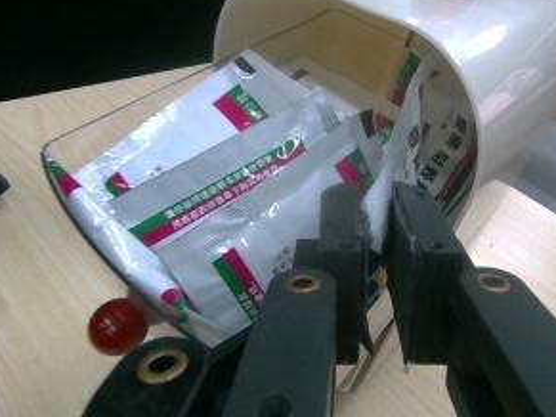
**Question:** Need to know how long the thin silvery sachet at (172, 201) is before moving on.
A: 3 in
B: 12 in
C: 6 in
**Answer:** A

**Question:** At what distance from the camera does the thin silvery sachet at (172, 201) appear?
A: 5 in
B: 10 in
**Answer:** A

